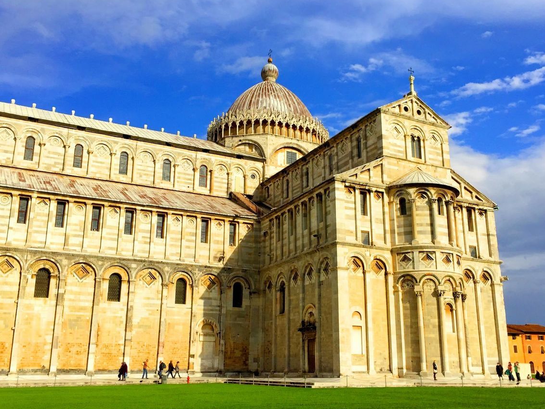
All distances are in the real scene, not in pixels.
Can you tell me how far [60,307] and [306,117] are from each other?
32.2m

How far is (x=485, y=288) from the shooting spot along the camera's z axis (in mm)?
40127

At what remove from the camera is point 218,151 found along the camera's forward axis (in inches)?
2119

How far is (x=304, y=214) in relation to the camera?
4043 centimetres

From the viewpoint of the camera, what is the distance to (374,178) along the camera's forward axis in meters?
38.3

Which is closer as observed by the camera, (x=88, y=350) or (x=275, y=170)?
(x=88, y=350)

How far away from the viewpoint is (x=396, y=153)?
3984 cm

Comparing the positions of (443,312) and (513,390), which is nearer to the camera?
(513,390)

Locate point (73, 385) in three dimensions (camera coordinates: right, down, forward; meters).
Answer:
(-11.04, 10.02, 31.46)

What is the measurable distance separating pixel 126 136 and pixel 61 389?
2749cm

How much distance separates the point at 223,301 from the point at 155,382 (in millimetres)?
10968

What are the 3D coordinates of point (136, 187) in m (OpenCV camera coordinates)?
(-11.62, -1.42, 48.29)

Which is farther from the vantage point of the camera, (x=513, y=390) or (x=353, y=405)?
(x=513, y=390)

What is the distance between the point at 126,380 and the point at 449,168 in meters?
27.0

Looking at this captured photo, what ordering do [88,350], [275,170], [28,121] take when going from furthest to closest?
[275,170] → [28,121] → [88,350]

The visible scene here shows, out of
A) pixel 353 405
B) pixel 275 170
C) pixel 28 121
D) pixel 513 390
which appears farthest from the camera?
pixel 275 170

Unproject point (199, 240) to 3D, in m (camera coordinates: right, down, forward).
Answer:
(-5.72, 2.83, 44.52)

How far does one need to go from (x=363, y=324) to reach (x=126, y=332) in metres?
16.9

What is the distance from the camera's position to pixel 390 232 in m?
37.6

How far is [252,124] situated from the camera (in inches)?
2289

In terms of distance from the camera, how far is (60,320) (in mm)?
38595

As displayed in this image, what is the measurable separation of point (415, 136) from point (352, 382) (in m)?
19.2

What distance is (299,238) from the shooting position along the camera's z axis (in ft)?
133
